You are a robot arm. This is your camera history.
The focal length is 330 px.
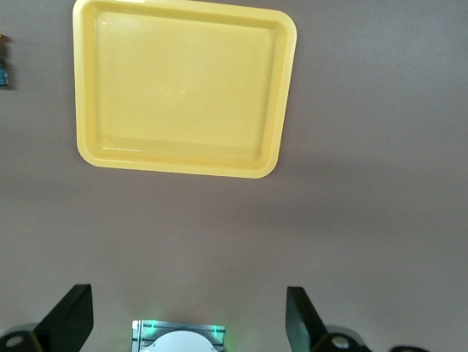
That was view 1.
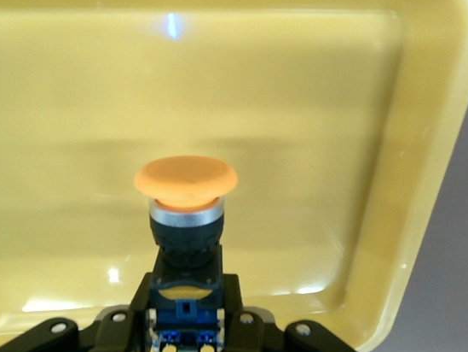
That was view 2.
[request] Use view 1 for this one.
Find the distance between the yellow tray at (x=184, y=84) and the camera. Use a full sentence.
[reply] As far as I can tell, the yellow tray at (x=184, y=84) is 54.0 centimetres from the camera.
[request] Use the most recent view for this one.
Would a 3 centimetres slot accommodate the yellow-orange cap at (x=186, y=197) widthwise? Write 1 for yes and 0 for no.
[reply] 0
